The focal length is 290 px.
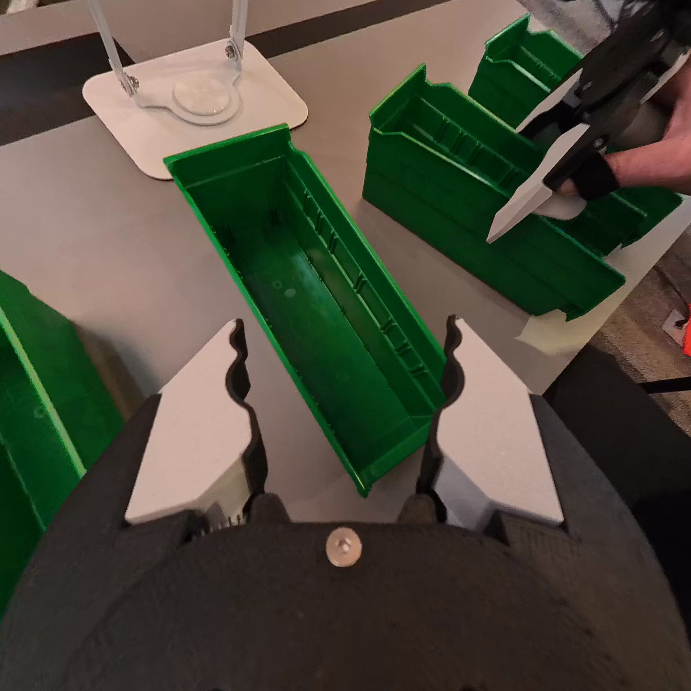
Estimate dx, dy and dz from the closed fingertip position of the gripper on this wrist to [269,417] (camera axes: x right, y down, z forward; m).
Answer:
(-0.073, 0.084, 0.125)

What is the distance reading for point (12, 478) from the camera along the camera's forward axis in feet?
0.737

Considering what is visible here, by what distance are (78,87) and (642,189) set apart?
654mm

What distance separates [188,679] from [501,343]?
1.219 ft

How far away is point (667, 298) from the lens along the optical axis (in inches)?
54.05

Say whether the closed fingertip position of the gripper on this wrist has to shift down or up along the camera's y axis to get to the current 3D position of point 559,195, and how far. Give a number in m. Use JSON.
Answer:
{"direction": "up", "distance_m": 0.111}

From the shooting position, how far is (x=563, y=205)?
0.823ft

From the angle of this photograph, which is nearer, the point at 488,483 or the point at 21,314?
the point at 488,483

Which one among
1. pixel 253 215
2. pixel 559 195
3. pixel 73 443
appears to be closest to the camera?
pixel 73 443

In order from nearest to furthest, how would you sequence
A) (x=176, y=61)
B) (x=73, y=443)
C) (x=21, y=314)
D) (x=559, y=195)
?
(x=73, y=443), (x=21, y=314), (x=559, y=195), (x=176, y=61)

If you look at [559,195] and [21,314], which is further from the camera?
[559,195]

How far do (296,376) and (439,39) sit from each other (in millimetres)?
640

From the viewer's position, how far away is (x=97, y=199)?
0.307 m

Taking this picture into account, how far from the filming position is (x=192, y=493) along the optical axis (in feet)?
0.200

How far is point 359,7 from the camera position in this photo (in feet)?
1.554

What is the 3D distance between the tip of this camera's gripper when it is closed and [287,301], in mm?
173

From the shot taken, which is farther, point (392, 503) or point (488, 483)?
point (392, 503)

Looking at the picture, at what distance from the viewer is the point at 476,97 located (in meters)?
0.379

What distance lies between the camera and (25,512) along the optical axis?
0.720 feet

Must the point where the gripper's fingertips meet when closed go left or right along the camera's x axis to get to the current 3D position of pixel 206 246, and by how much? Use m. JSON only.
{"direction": "left", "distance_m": 0.150}

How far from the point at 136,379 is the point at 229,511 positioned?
0.257 metres

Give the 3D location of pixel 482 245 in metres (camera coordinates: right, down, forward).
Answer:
(0.152, -0.111, 0.322)

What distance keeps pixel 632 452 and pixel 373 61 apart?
2.094 ft

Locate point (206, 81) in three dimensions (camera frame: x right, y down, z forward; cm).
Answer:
(-17.4, -32.9, 36.2)

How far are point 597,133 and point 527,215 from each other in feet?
0.237

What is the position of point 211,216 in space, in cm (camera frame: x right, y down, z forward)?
(-12.7, -12.3, 27.5)

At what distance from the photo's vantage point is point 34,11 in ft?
1.175
